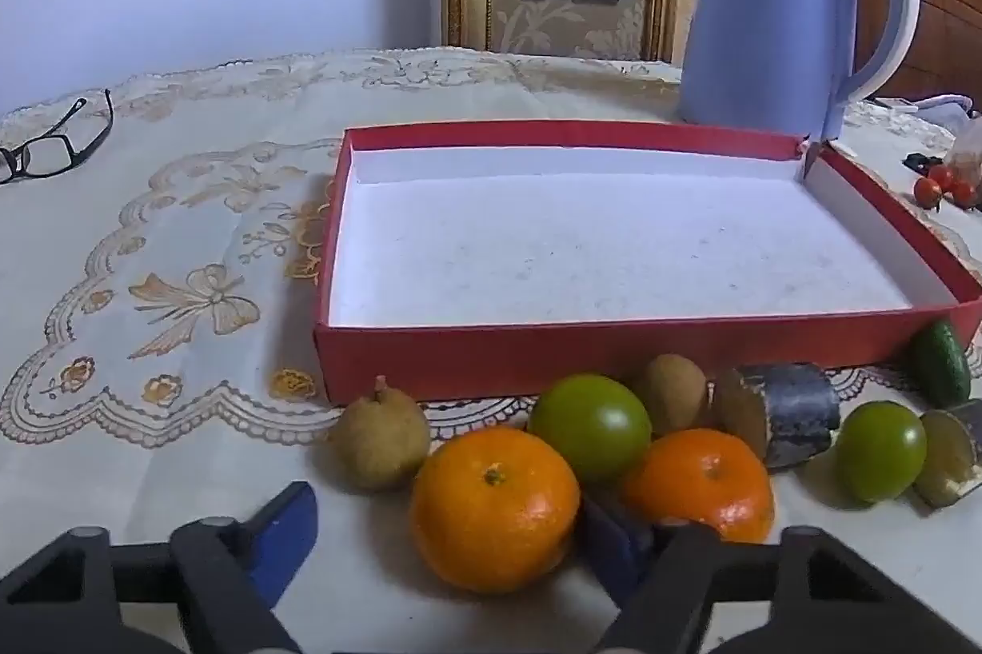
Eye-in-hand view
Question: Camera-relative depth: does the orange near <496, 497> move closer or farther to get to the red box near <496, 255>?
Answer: farther

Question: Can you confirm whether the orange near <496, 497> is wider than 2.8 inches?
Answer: nope

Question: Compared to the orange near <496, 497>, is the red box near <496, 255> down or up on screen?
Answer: up

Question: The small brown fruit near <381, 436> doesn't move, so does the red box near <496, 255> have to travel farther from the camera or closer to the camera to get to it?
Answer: closer

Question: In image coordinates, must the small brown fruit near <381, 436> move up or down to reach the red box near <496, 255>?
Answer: up

